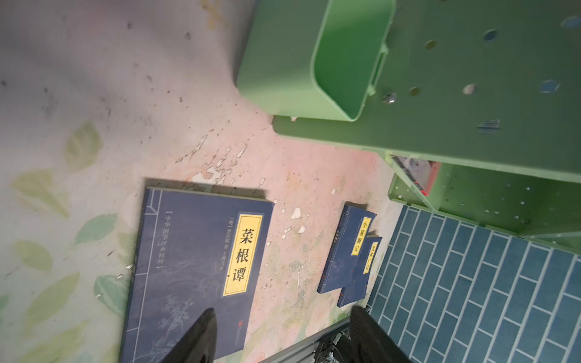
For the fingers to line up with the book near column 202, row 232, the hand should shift 75 millimeters left.
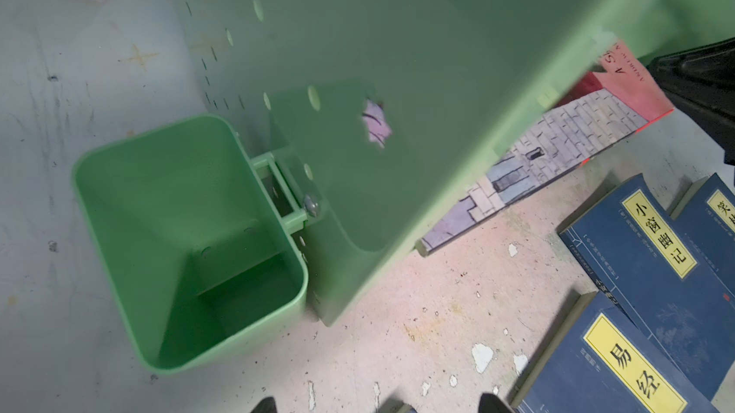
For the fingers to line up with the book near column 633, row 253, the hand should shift 267 millimeters right.
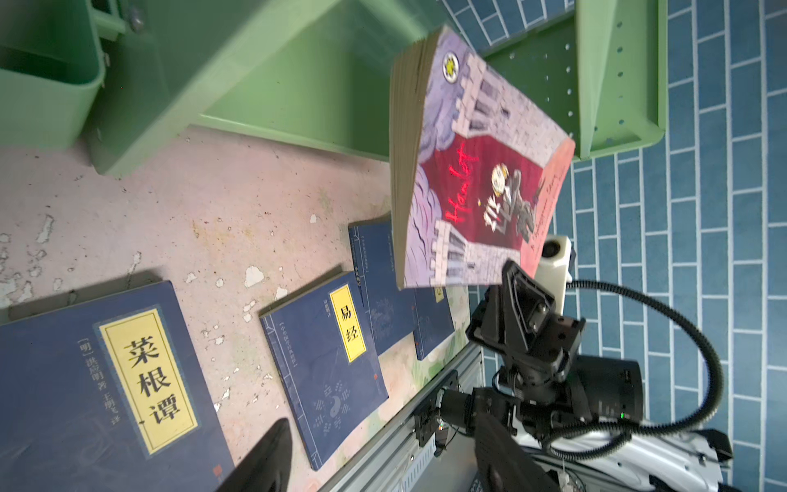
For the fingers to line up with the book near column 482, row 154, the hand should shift 71 millimeters right.
